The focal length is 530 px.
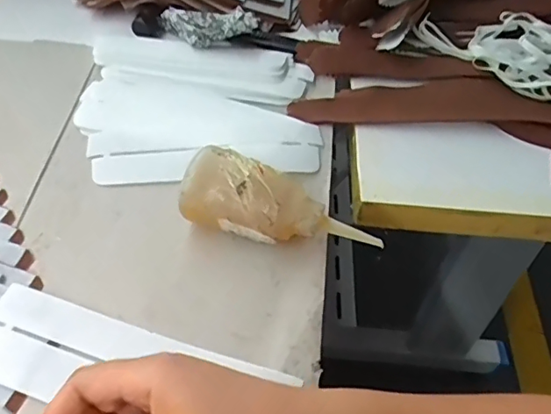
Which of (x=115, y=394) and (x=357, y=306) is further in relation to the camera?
(x=357, y=306)

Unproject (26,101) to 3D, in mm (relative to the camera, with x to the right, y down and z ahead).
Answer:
(-262, -111, 556)

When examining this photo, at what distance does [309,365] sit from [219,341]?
0.067 m

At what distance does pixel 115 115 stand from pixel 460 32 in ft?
1.457

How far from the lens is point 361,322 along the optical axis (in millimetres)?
1225

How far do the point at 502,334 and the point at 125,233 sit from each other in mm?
980

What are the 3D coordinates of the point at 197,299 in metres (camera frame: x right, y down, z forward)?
(-0.060, 0.071, 0.407)

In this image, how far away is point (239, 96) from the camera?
22.27 inches

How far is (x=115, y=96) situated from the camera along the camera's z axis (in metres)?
0.555

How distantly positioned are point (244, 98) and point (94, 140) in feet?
0.525

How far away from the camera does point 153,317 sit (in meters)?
0.397

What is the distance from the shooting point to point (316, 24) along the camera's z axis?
2.237 ft

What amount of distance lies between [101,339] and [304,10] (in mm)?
489

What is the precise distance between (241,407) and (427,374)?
3.440 ft

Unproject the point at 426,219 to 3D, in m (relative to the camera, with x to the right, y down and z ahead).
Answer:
(0.142, 0.012, 0.496)

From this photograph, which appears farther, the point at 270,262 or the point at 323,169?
the point at 323,169

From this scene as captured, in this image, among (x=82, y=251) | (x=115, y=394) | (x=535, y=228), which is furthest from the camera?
(x=535, y=228)

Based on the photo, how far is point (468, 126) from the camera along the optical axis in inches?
21.74

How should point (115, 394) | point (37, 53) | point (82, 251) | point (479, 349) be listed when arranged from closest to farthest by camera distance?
point (115, 394)
point (82, 251)
point (37, 53)
point (479, 349)

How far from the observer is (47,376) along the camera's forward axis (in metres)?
0.360

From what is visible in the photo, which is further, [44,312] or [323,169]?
[323,169]

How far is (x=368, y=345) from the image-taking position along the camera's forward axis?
1.254 meters

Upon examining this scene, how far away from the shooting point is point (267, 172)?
42.2cm
